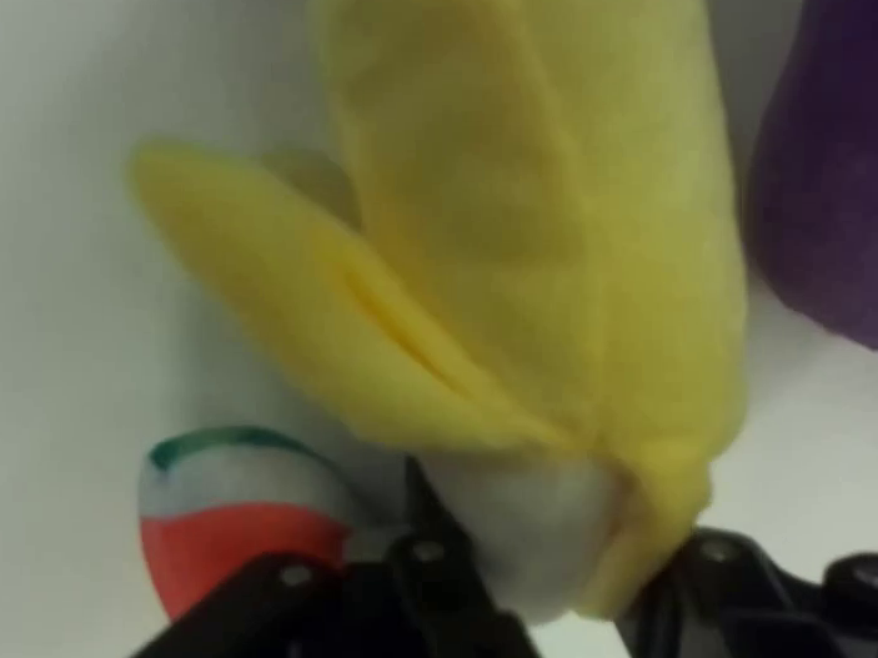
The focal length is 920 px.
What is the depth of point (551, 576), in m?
0.141
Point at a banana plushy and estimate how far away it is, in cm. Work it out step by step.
Pixel: (477, 277)
Endpoints: (330, 408), (708, 46)
Size in pixels = √((708 - 330)² + (408 - 46)²) = 523 px
Actual size ≈ 7.2 cm
Depth = focal length · actual size / size in pixels = 920 · 7.2 / 523 = 12.7 cm
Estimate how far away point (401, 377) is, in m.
0.133
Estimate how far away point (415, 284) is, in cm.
13.4
